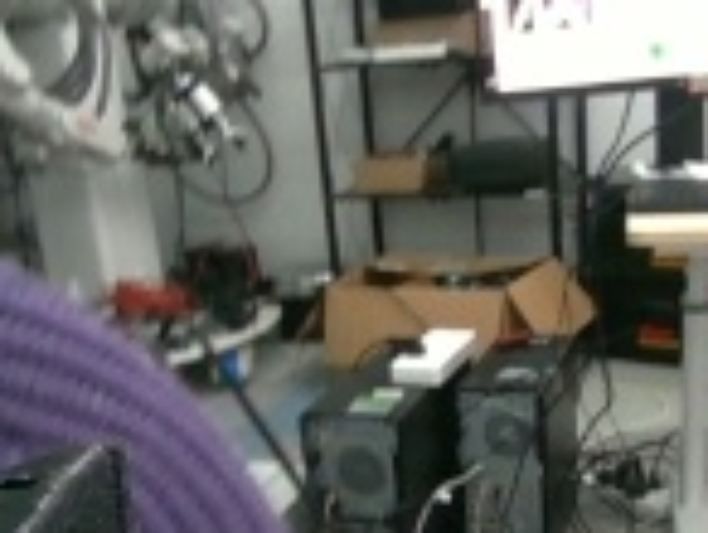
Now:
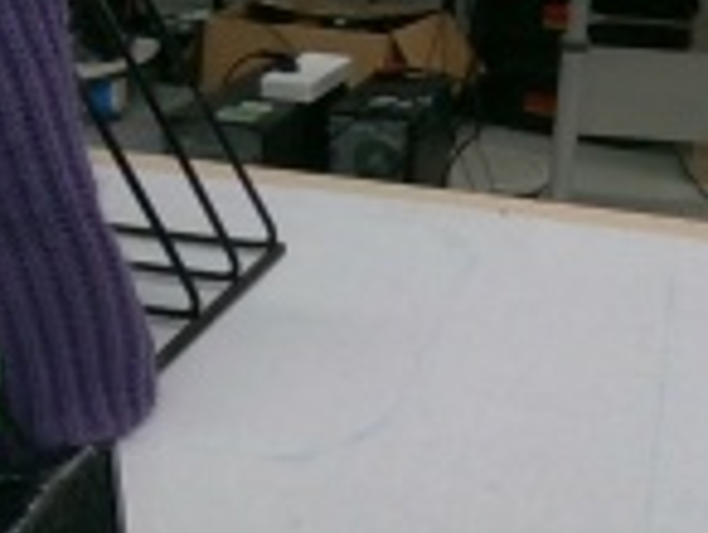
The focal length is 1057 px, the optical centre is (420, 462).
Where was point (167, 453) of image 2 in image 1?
out of view
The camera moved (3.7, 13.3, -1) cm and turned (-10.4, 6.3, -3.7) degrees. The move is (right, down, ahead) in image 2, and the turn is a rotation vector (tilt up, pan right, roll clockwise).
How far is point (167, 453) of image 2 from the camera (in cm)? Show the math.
In image 1: out of view, so can't triangulate
Depth by eye: about 27.4 cm
